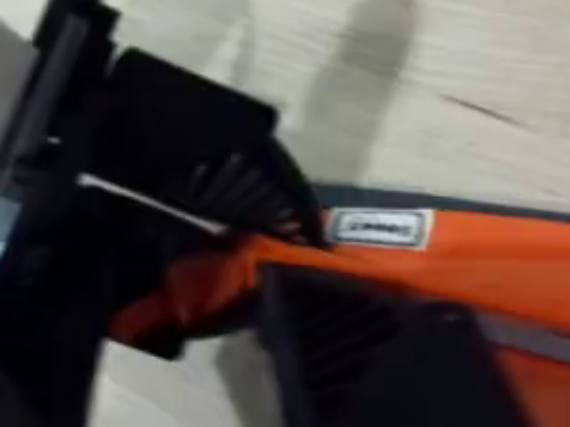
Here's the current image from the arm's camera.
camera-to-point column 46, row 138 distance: 18.1 cm.
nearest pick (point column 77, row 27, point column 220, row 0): Point column 77, row 27.
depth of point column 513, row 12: 31.3 cm.
